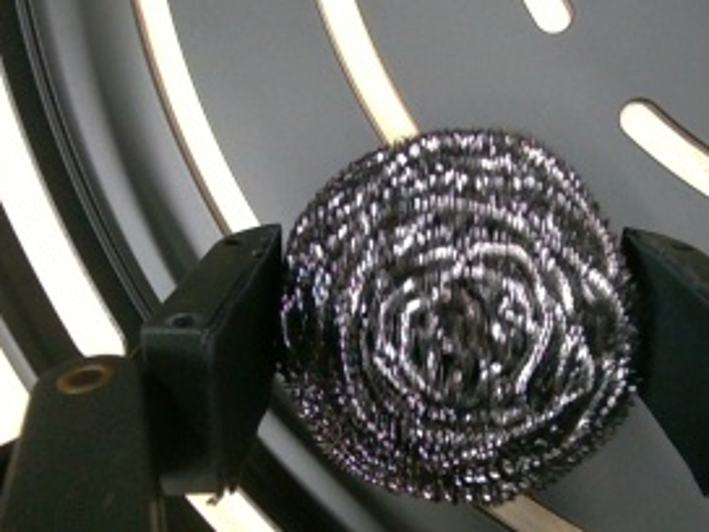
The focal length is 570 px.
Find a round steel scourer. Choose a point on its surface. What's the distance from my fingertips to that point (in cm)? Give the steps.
Where the fingertips would meet: at (437, 254), depth: about 11.2 cm
Round steel scourer: at (457, 369), depth: about 7.0 cm
Forward = object depth - fingertip depth = 7.0 - 11.2 = -4.2 cm
Right of the fingertips: about -0.1 cm
Down from the fingertips: about 1.2 cm
Distance = sqrt(forward^2 + right^2 + down^2) = sqrt((-4.2)^2 + (-0.1)^2 + 1.2^2) = 4.4 cm
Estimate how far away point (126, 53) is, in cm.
12.8
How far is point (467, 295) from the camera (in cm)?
7.1
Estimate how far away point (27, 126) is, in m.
0.131
